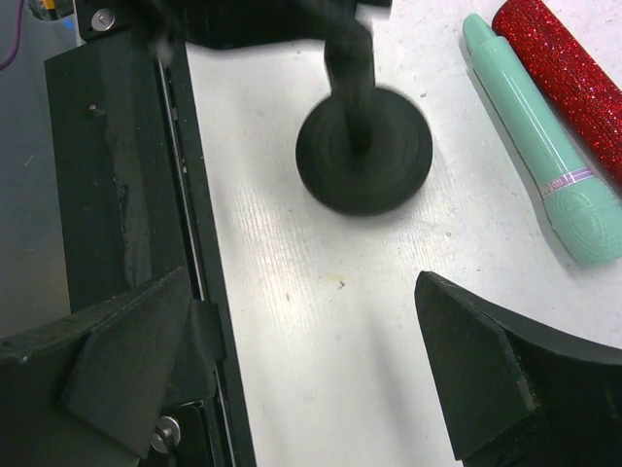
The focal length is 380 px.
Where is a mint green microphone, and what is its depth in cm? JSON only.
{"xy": [584, 209], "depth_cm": 27.5}
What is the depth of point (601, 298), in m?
0.297
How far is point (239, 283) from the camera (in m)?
0.356
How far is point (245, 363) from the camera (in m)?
0.341
